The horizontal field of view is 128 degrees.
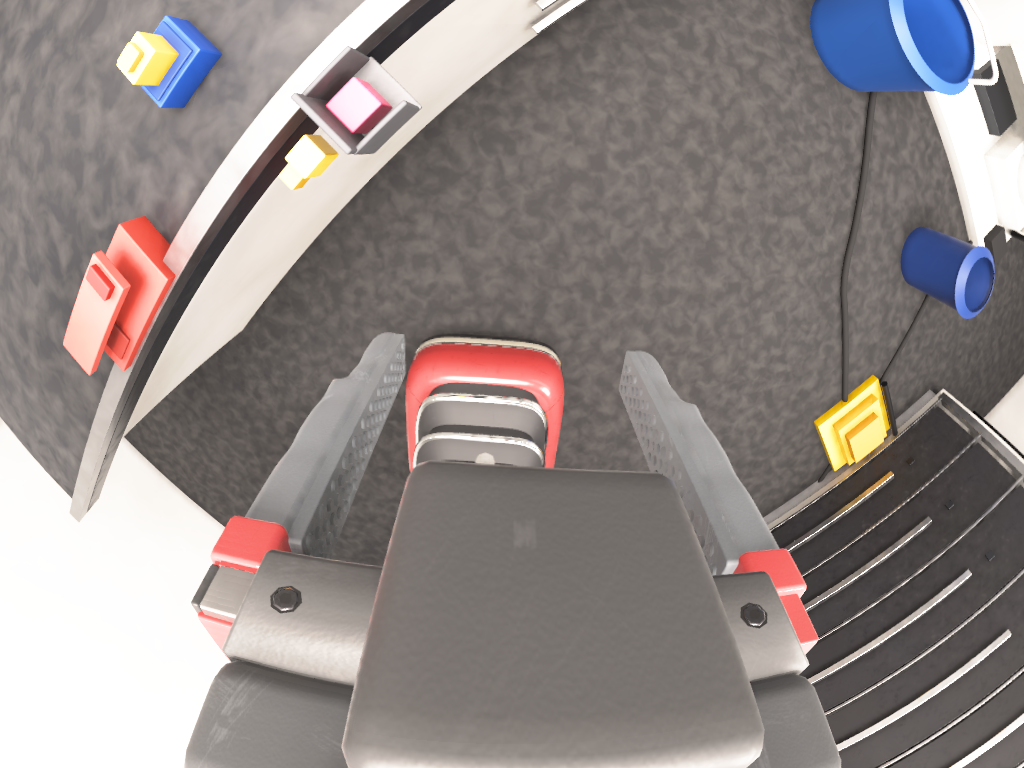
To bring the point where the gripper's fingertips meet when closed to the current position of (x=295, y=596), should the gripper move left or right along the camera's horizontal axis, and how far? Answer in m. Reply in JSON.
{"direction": "left", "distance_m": 0.031}

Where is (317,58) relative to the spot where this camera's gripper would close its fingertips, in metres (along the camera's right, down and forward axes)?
(-0.163, -0.263, 0.122)

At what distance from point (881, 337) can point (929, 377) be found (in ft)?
1.534

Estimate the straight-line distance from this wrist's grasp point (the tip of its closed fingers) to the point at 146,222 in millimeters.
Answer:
480

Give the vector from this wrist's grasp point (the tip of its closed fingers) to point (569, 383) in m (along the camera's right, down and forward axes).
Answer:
(0.184, 0.007, 1.296)

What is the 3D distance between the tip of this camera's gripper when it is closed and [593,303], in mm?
1213

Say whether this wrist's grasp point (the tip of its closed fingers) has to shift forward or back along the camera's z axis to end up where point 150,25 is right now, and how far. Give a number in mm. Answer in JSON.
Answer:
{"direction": "forward", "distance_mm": 98}

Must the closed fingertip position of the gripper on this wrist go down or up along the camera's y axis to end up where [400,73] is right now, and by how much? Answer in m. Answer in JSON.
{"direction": "up", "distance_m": 0.449}

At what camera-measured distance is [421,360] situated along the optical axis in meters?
1.229

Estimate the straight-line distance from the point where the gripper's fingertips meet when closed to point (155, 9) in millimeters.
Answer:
546

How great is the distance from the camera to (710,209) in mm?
1186

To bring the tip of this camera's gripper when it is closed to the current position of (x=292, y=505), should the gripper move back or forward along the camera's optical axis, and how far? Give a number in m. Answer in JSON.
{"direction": "back", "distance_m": 0.087}

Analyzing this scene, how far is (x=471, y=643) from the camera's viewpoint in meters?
0.031

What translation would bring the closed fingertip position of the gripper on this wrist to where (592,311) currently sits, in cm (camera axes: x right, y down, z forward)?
(24.0, -20.9, 117.8)

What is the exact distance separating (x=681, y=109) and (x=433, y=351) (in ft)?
3.206

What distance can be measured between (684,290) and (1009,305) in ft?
6.235

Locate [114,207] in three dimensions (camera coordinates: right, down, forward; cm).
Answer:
(-46.1, -20.5, 36.2)

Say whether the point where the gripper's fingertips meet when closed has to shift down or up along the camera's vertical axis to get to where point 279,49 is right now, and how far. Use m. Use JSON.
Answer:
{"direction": "up", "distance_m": 0.300}

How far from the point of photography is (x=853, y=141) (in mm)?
1038

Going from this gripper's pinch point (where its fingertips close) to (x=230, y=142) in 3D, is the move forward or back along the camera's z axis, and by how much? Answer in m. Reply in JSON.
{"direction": "forward", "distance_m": 0.176}
